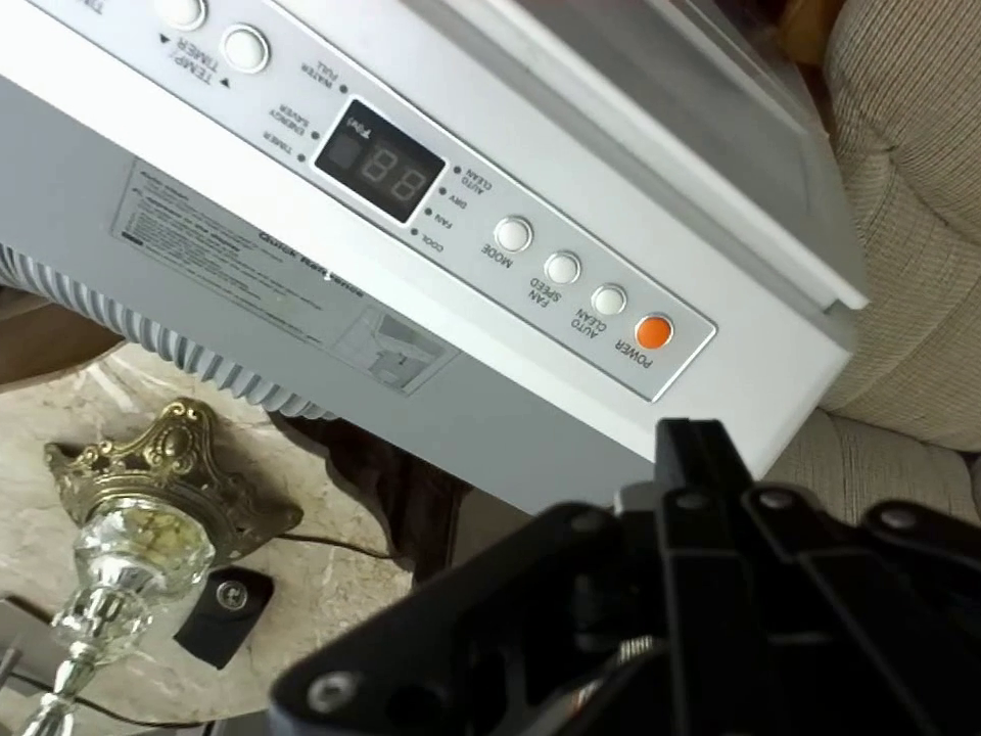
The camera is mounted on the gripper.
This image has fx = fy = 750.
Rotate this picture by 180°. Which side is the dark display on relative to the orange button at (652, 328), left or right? right
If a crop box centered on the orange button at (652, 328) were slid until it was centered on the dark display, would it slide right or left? left
